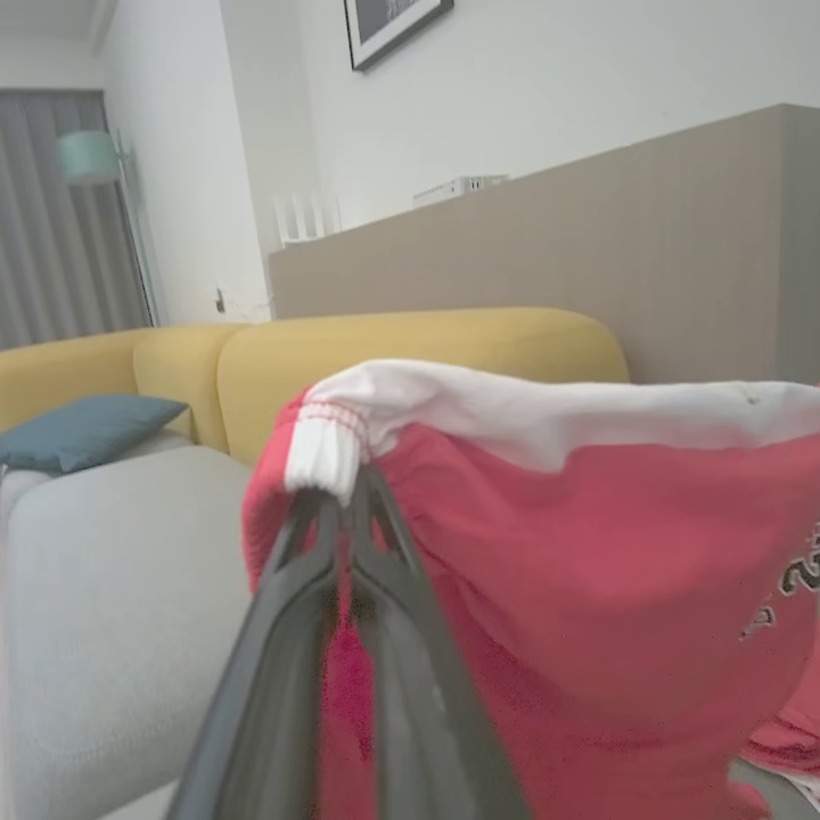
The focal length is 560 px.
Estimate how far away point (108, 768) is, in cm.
55.3
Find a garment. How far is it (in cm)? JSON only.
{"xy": [615, 505], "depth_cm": 13.2}
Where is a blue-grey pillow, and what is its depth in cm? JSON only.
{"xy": [79, 436], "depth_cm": 160.1}
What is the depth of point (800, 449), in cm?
15.4
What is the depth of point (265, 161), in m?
1.875
